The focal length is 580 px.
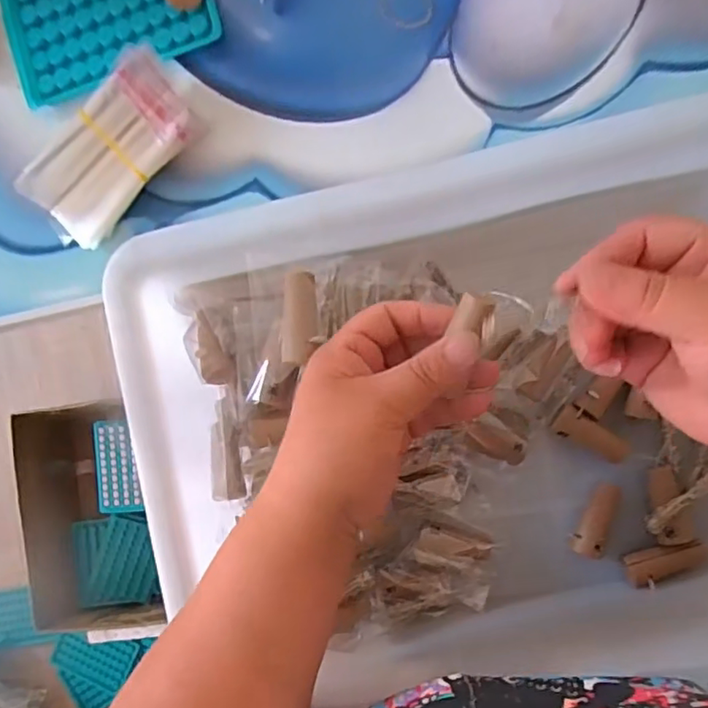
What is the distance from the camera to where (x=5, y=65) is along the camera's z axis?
0.425m

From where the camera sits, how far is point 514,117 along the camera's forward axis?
14.28 inches

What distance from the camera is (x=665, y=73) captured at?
13.83 inches

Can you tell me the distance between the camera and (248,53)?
39.4 centimetres

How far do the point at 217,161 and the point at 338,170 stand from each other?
75mm

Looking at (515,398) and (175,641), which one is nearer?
(175,641)

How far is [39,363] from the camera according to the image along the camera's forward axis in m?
0.989

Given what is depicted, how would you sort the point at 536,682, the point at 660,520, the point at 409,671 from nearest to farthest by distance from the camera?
the point at 536,682, the point at 409,671, the point at 660,520

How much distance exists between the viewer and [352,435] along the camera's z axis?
0.840ft

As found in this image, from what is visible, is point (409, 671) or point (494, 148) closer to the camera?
point (409, 671)

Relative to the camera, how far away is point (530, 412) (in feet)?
1.258

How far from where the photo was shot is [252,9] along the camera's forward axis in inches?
15.61

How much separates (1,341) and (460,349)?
0.946 m

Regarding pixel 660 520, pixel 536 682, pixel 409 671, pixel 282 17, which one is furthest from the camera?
pixel 282 17

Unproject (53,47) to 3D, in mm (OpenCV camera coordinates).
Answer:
(-191, -189, 411)

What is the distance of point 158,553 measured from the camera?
1.031 ft

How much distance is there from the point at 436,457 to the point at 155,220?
0.233 m

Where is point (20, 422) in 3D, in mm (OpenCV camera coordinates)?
(-467, 103, 804)

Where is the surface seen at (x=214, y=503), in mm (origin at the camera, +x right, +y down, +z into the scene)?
(-89, 98, 358)

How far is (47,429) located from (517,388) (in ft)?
2.332

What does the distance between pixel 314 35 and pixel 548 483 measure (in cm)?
31.8

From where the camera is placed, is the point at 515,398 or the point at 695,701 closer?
the point at 695,701

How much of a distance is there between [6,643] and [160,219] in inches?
34.08
